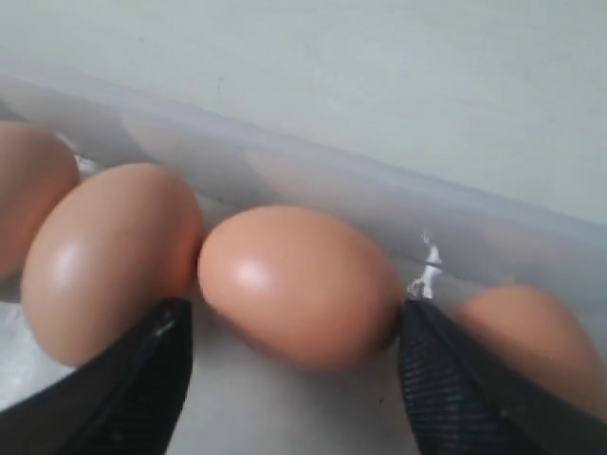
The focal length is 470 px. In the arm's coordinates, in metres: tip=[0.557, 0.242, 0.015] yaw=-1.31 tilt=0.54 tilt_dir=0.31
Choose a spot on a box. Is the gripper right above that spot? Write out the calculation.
Box: pixel (251, 405)
Spot straight below the gripper: (299, 332)
Offset right in the image ≈ -0.015 m
Offset up in the image ≈ -0.025 m
Image right, in the arm's axes = (cos(yaw), sin(yaw)) = (cos(-1.31), sin(-1.31)) = (0.258, -0.966)
Image up, in the arm's axes = (-sin(yaw), cos(yaw)) = (0.966, 0.258)
Move = offset right × image right + offset up × image up = -0.015 × (0.258, -0.966) + (-0.025) × (0.966, 0.258) = (-0.028, 0.008) m
Target = tip + move = (0.557, 0.242) + (-0.028, 0.008) = (0.529, 0.250) m
Distance to move = √((-0.028)² + 0.008²) = 0.029 m
Lined up (within 0.02 m)? 0.029 ≥ 0.02, so no
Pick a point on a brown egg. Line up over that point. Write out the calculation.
Brown egg: pixel (117, 248)
Spot straight below the gripper: (299, 332)
Offset right in the image ≈ -0.046 m
Offset up in the image ≈ 0.021 m
Image right, in the arm's axes = (cos(yaw), sin(yaw)) = (cos(-1.31), sin(-1.31)) = (0.258, -0.966)
Image up, in the arm's axes = (-sin(yaw), cos(yaw)) = (0.966, 0.258)
Move = offset right × image right + offset up × image up = -0.046 × (0.258, -0.966) + 0.021 × (0.966, 0.258) = (0.008, 0.050) m
Target = tip + move = (0.557, 0.242) + (0.008, 0.050) = (0.565, 0.292) m
Distance to move = √(0.008² + 0.050²) = 0.051 m
Lined up to begin with (within 0.02 m)? 0.051 ≥ 0.02, so no
